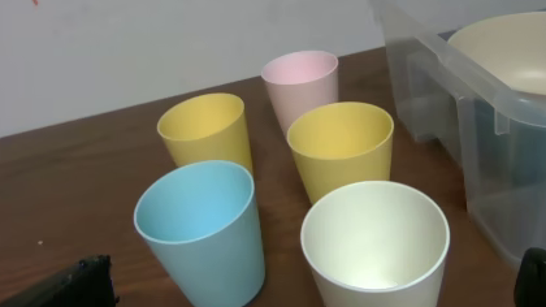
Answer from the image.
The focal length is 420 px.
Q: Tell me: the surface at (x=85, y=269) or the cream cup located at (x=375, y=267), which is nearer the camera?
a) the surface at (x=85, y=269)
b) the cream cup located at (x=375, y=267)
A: a)
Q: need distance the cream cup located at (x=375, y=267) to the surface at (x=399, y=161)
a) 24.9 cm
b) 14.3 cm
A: b)
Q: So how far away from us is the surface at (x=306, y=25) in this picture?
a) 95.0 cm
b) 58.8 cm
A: b)
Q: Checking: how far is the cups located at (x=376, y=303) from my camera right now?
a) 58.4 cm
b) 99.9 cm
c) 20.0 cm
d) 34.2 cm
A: c)
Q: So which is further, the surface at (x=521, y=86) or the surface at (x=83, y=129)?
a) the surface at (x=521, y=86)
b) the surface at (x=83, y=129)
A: b)
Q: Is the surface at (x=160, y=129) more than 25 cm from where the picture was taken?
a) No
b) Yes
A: b)
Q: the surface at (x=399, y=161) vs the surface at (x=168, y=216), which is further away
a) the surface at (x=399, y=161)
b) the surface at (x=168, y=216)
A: a)
